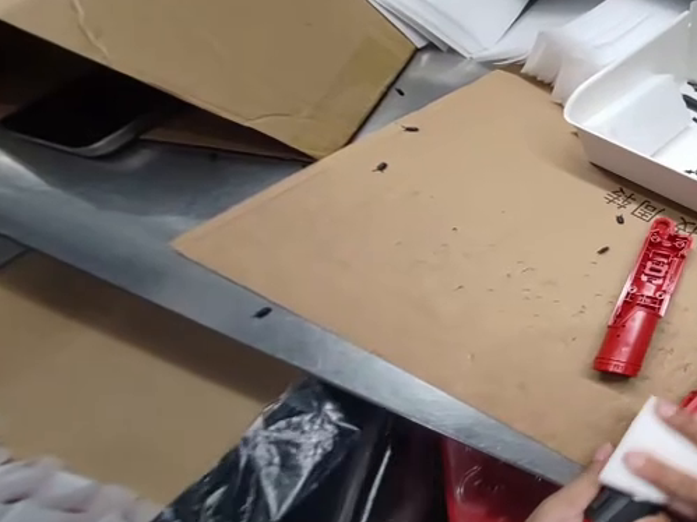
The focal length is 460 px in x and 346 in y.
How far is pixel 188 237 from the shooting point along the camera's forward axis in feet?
1.49

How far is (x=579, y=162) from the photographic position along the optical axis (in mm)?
380

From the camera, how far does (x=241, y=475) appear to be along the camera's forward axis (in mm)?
444

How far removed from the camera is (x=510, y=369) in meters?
0.33

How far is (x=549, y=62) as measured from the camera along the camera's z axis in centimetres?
38.3

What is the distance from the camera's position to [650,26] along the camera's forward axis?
1.047 feet

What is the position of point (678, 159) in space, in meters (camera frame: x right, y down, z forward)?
(0.230, -0.120, 0.339)

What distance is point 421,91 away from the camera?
0.57 m

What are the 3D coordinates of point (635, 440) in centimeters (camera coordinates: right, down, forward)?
(12.2, 13.1, 22.2)

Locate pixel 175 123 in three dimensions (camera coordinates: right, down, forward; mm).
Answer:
(-111, -139, 517)

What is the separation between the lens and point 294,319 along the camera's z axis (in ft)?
1.33

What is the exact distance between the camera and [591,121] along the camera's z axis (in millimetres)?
319
